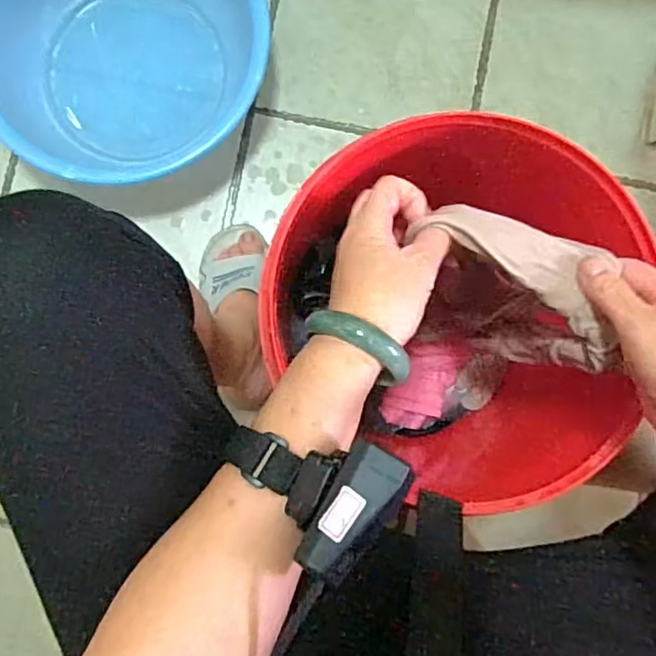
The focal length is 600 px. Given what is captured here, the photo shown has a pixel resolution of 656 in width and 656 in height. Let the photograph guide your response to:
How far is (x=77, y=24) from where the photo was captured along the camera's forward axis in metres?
0.788

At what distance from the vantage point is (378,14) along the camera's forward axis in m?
0.818

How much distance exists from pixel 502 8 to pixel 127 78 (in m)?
0.534

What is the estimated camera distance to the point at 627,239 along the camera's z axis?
46.7 centimetres

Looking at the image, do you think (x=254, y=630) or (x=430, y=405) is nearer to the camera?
(x=254, y=630)

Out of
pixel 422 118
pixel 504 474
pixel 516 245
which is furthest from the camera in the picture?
pixel 504 474

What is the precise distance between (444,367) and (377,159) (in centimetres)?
31.2

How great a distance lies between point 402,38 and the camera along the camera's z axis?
2.686 feet

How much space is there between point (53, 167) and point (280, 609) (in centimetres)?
55.7

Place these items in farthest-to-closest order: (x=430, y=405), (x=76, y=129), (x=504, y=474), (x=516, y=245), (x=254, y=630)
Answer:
(x=76, y=129), (x=430, y=405), (x=504, y=474), (x=516, y=245), (x=254, y=630)

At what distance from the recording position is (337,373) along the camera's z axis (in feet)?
1.088

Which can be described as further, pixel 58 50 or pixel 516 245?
pixel 58 50

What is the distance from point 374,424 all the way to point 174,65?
552 millimetres

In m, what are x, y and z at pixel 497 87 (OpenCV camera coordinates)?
(0.231, -0.332, 0.826)

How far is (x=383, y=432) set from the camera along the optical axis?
0.688 m

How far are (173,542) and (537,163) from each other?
1.222ft

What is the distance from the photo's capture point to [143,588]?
0.310 m

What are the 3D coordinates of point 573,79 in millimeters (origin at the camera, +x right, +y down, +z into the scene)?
(340, -347, 843)

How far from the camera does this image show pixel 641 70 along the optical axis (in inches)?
33.16

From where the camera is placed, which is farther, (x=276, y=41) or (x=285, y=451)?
(x=276, y=41)

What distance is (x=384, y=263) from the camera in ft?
1.191

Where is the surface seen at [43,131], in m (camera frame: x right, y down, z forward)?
(-0.367, -0.253, 0.737)

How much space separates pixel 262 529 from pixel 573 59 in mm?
809
